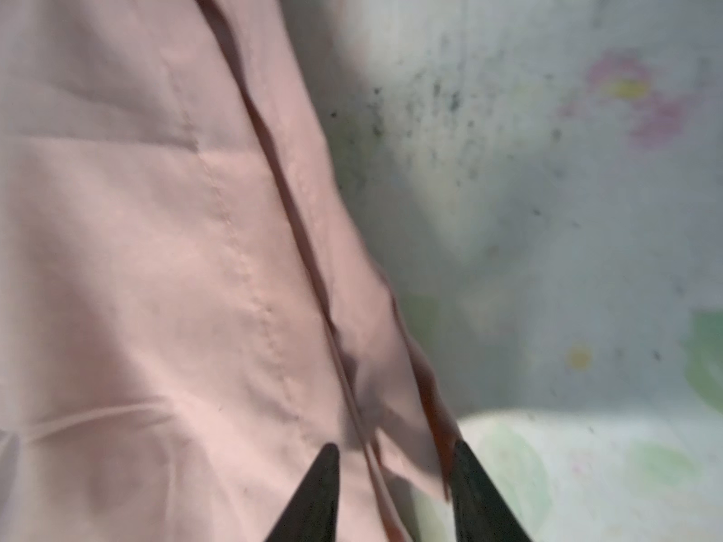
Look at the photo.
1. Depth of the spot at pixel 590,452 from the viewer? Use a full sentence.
In this image, the depth of the spot at pixel 590,452 is roughly 97 mm.
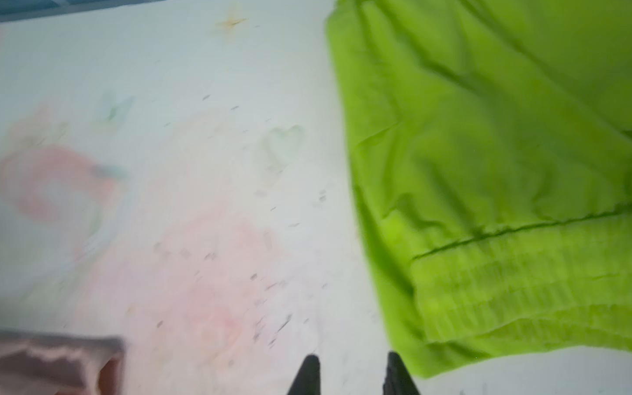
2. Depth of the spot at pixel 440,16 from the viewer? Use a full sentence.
In this image, the depth of the spot at pixel 440,16 is roughly 187 mm.
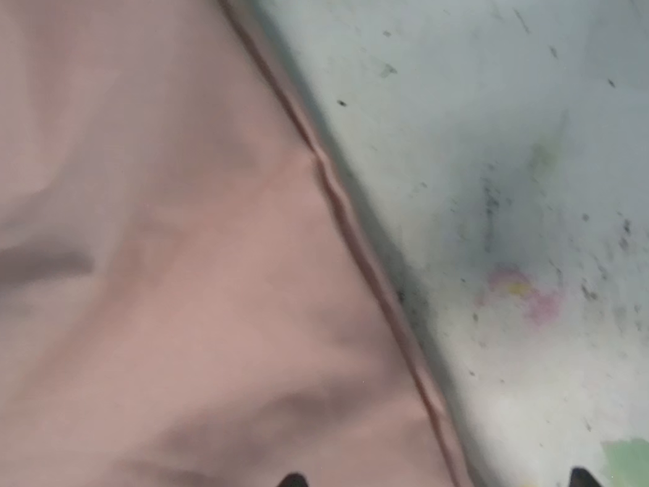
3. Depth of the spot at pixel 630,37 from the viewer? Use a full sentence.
In this image, the depth of the spot at pixel 630,37 is roughly 123 mm.
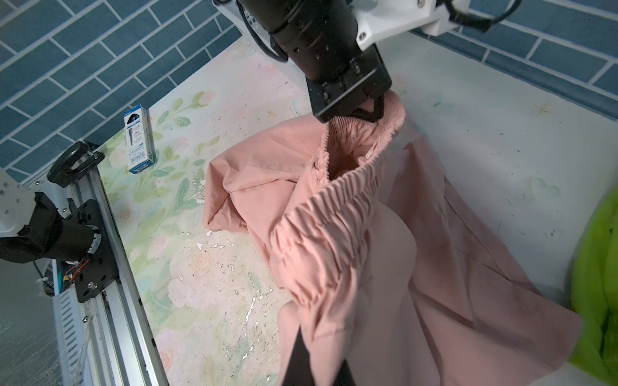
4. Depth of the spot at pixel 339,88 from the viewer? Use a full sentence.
In this image, the depth of the spot at pixel 339,88 is roughly 188 mm.
